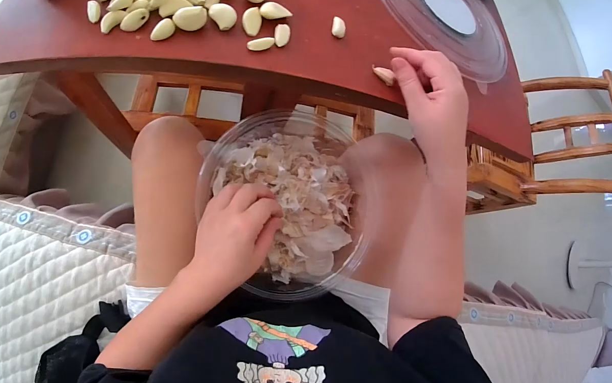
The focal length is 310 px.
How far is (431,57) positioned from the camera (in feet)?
0.893

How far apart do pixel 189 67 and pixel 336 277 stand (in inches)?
13.07

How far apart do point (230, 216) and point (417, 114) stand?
0.716 ft

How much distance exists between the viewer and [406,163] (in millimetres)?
436

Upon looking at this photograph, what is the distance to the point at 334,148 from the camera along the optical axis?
46.6 cm

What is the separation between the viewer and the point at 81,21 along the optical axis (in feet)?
0.775

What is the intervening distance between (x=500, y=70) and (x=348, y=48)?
9.89 inches

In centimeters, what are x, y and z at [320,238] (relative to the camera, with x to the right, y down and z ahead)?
(2.0, 6.3, 42.1)

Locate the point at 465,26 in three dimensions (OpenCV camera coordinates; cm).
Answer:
(23.5, -23.4, 35.6)

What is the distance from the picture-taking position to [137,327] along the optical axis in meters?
0.292

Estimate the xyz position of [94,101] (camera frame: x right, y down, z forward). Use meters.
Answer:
(-0.350, -0.165, 0.426)

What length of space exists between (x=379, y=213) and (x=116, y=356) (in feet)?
1.277

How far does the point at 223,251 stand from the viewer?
0.304m

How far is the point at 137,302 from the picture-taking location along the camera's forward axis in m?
0.393

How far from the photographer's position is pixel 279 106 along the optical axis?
410mm

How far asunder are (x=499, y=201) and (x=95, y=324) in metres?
1.170

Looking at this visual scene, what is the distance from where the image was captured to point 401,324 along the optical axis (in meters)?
0.345
